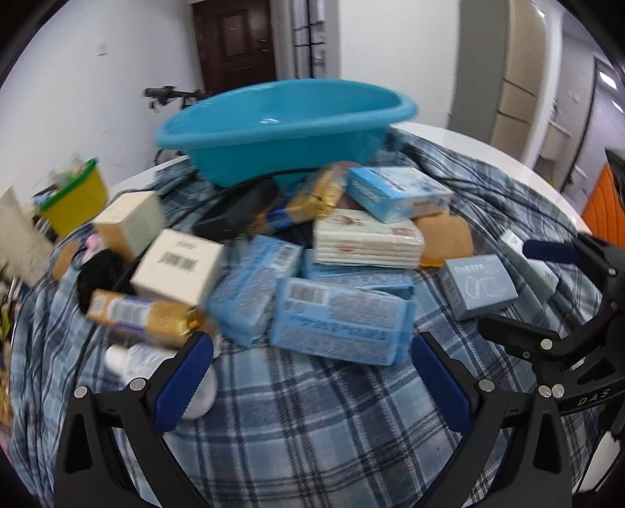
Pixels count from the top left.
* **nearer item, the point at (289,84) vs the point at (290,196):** point at (290,196)
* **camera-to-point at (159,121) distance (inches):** 49.1
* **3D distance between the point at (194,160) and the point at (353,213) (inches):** 7.1
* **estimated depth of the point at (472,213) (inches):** 8.3
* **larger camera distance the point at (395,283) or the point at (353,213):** point at (353,213)
